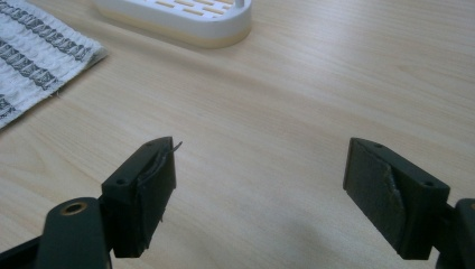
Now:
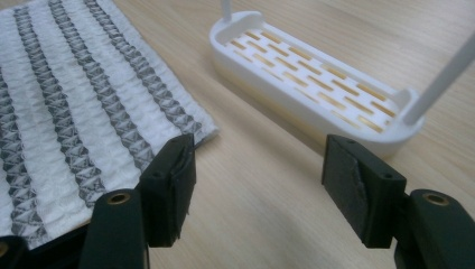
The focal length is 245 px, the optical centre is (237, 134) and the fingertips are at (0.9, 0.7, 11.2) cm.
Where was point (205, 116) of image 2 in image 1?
[93, 43]
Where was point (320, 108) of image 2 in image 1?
[174, 10]
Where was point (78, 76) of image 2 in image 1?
out of view
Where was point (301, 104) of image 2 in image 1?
[160, 11]
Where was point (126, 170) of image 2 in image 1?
[28, 90]
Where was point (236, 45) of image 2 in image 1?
out of view
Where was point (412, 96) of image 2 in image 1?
out of view
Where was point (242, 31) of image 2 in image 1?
out of view
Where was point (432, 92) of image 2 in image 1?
out of view
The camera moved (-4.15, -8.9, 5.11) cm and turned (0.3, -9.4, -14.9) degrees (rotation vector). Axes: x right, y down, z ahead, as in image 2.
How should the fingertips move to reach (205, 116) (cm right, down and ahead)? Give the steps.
In image 1: (93, 43)
Lens distortion: small
With the camera's turn undone = (93, 43) rotated by (-0.3, 9.4, 14.9) degrees = (168, 24)
Shift in y = 24 − 116 = -92 px
Pixels from centre = 24 − 134 = -110 px
Depth = (focal length × move down − pixels from centre × move ahead) / shift = (245 × (-8.9) − (-110) × 5.11) / (-92) = (-2180.5 − (-562.1)) / (-92) = -1618.4 / (-92) = 17.6 cm
Right of the camera = (x − centre x) × depth / focal length = (205 − 237) × 17.6 / 245 = -2.3 cm
Down from the camera = (y − centre y) × depth / focal length = (116 − 134) × 17.6 / 245 = -1.3 cm
Offset = (right, down, depth) − fingertips = (-2.3, -1.3, 17.6) − (0.9, 0.7, 11.2) = (-3.2, -2.0, 6.4) cm
Would closing now pinch that exact spot? no
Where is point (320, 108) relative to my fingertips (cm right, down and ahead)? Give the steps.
In image 1: (174, 10)
Lens distortion: small
With the camera's turn undone = (174, 10) rotated by (-0.3, 9.4, 14.9) degrees = (248, 7)
Shift in y = 7 − 108 = -101 px
Pixels from centre = 7 − 134 = -127 px
Depth = (focal length × move down − pixels from centre × move ahead) / shift = (245 × (-8.9) − (-127) × 5.11) / (-101) = (-2180.5 − (-648.97)) / (-101) = -1531.53 / (-101) = 15.2 cm
Right of the camera = (x − centre x) × depth / focal length = (320 − 237) × 15.2 / 245 = 5.1 cm
Down from the camera = (y − centre y) × depth / focal length = (108 − 134) × 15.2 / 245 = -1.6 cm
Offset = (right, down, depth) − fingertips = (5.1, -1.6, 15.2) − (0.9, 0.7, 11.2) = (4.2, -2.3, 4.0) cm
Would closing now pinch that exact spot? no
